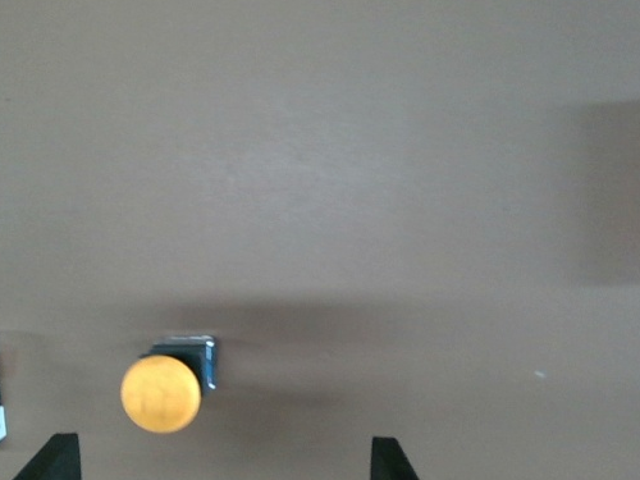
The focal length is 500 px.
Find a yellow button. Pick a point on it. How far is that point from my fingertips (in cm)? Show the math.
Where the fingertips would meet: pixel (230, 449), depth ≈ 16.4 cm
Yellow button: pixel (159, 388), depth ≈ 24.4 cm
Forward = object depth − fingertip depth = 24.4 − 16.4 = 8.0 cm
Right of the fingertips ≈ -4.0 cm
Down from the fingertips ≈ -0.1 cm
Distance = √(forward² + right² + down²) = √(8.0² + (-4.0)² + (-0.1)²) = 8.9 cm
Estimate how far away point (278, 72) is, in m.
0.31
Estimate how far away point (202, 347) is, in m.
0.29
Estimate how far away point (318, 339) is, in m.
0.32
